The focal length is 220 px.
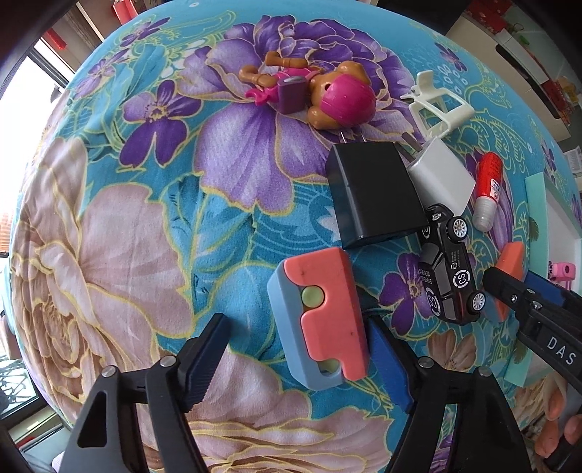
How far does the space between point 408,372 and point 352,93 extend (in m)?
0.130

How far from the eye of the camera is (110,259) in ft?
0.347

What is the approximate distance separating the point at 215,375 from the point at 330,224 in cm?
10.9

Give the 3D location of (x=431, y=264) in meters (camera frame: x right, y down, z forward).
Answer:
(0.072, 0.004, 0.103)

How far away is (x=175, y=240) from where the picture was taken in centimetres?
11.1

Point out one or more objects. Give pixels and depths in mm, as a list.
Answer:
- black charger [375,193]: 95 mm
- pink dog toy [327,95]: 95 mm

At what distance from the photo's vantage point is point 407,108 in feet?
0.418

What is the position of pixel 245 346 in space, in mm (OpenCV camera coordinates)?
(-27, 49, 112)

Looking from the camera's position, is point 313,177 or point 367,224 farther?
point 313,177

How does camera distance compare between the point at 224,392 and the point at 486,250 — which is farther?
the point at 486,250

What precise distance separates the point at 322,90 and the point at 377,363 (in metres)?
0.143

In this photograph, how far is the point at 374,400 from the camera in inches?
4.55

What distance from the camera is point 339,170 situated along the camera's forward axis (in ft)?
0.326

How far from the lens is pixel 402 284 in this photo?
0.396 feet

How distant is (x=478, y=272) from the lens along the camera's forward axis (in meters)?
0.128

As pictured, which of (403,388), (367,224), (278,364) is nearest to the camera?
(403,388)

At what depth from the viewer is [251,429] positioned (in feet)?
0.368

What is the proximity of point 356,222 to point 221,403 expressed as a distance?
129 millimetres
